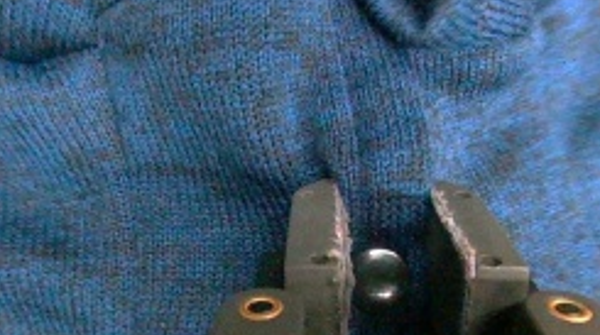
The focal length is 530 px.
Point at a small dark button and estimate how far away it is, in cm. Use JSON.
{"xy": [380, 270], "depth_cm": 10.1}
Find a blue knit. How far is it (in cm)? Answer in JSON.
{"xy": [165, 57], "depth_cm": 10.9}
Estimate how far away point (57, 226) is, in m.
0.108
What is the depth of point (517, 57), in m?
0.136
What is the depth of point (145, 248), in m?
0.111
